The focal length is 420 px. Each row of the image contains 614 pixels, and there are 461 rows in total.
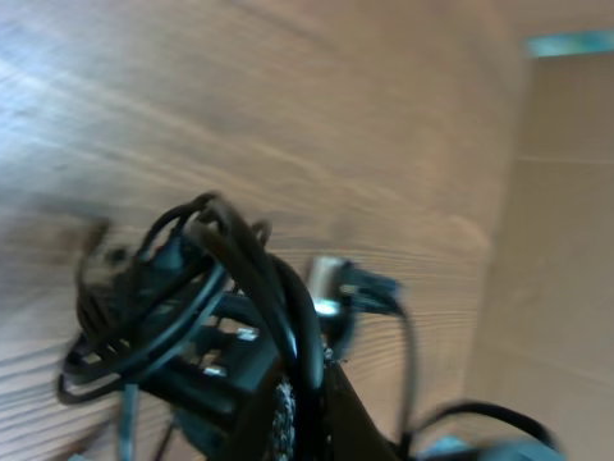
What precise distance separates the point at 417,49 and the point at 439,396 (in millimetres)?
601

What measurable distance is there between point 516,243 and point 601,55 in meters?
0.387

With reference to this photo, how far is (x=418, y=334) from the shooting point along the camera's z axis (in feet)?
2.160

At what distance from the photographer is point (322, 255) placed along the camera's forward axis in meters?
0.448

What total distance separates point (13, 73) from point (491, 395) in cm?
89.8

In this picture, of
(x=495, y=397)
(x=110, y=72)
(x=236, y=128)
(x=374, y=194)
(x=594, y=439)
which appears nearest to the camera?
(x=110, y=72)

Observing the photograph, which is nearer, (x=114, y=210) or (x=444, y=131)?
(x=114, y=210)

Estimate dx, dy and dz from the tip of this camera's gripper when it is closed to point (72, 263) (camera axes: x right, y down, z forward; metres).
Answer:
(-0.150, -0.013, 0.170)

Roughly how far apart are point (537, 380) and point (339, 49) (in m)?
0.713

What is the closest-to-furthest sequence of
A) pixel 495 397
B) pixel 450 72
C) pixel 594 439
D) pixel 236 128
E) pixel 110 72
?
pixel 110 72, pixel 236 128, pixel 450 72, pixel 594 439, pixel 495 397

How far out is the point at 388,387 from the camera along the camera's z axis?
23.96 inches

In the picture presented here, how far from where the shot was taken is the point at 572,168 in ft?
2.550

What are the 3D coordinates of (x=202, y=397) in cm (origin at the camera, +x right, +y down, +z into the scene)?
(-3.9, 6.2, 15.6)

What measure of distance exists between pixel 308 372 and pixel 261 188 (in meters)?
0.298

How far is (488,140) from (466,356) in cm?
43.2

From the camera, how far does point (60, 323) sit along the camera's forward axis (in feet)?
0.872

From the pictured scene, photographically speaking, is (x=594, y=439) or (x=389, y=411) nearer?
(x=389, y=411)

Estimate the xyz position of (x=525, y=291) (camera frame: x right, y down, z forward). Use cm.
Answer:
(42.9, 11.9, 80.5)

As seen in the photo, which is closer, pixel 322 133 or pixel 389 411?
pixel 322 133

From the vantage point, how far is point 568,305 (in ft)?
2.475

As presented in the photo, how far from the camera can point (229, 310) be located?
0.596ft

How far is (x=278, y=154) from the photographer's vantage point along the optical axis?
14.86 inches

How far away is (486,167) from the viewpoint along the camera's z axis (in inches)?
29.72

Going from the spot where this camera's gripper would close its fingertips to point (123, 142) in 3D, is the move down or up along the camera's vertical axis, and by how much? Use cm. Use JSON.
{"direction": "up", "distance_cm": 9.2}

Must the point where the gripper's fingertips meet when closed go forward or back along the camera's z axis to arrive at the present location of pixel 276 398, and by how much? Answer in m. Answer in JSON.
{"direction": "back", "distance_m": 0.024}

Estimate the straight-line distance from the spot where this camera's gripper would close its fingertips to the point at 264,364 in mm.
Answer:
85

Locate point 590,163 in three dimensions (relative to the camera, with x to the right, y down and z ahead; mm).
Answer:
(528, -125, 759)
